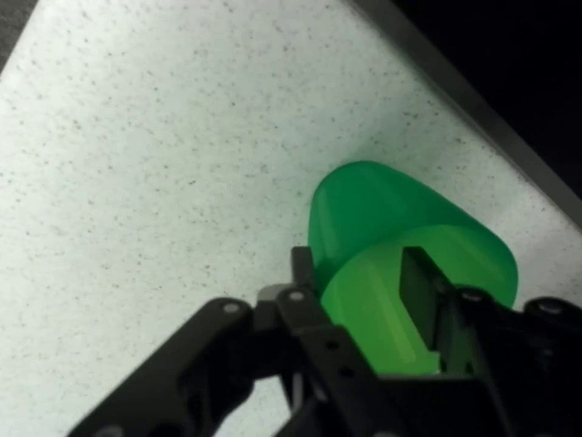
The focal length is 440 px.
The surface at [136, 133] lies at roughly 7.8 inches from the camera.
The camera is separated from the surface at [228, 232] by 9.1 inches.
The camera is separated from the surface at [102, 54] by 7.0 inches.
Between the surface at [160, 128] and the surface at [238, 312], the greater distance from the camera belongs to the surface at [160, 128].
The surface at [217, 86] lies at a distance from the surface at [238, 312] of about 4.4 inches.
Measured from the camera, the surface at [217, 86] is 7.5 inches away.
